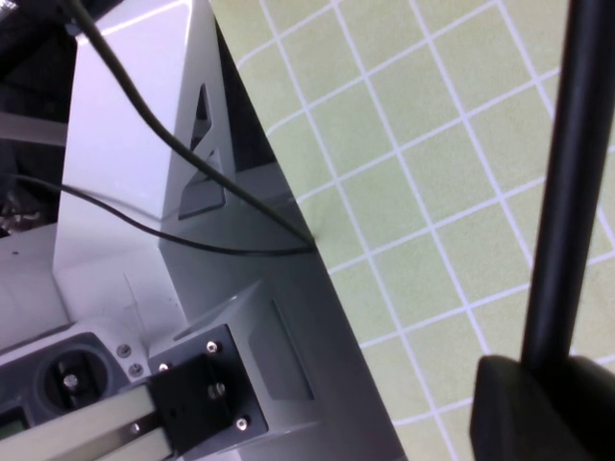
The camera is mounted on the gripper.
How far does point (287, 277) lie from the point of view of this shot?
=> 65.2 centimetres
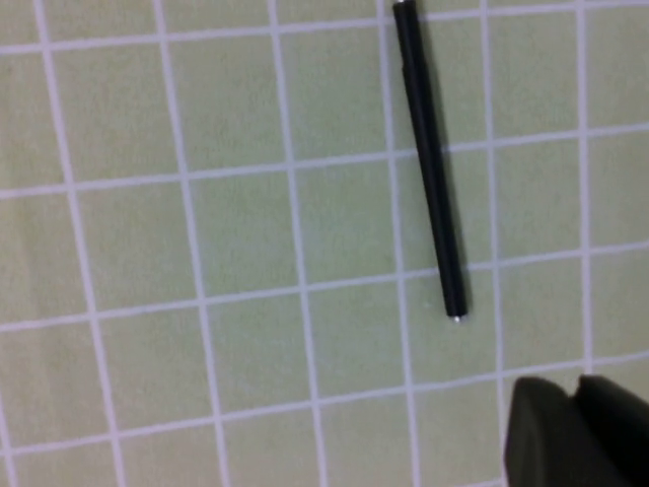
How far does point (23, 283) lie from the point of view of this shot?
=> 22.2 centimetres
